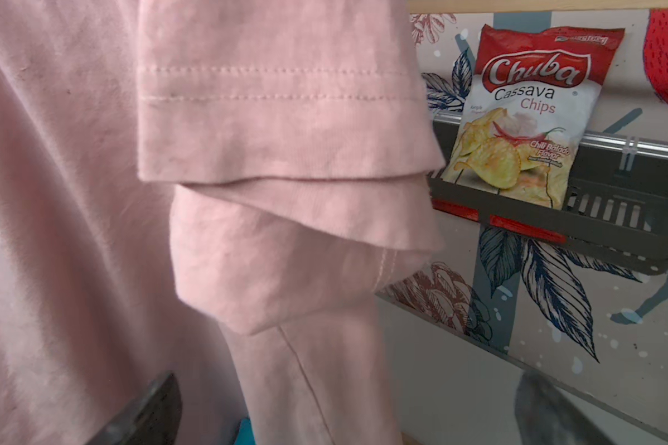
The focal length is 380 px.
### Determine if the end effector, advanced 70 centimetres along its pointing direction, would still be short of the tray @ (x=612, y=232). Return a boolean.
False

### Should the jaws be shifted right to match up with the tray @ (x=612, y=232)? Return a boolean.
True

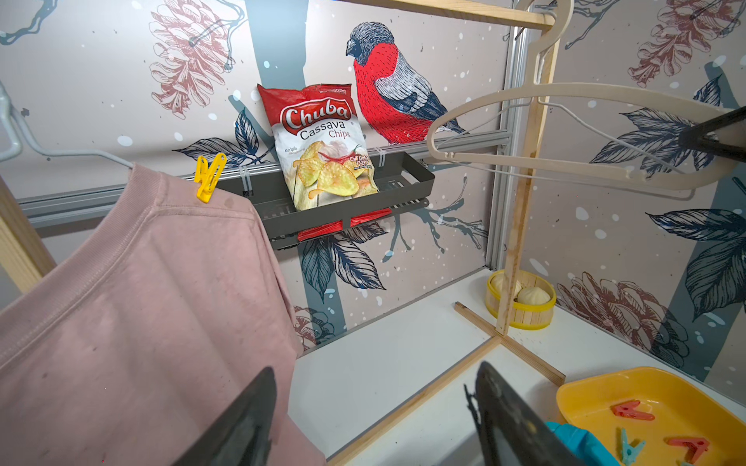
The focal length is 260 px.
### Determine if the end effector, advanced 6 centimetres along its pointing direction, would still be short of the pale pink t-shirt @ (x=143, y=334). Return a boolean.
True

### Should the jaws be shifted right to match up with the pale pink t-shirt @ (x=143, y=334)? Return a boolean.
False

